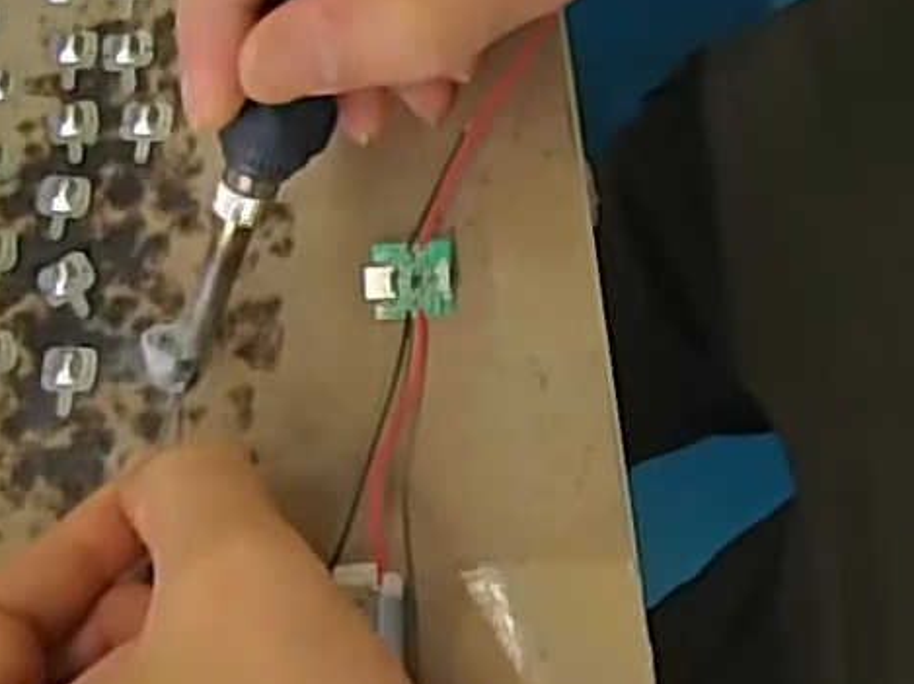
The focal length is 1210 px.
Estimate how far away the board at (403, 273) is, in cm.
28.4
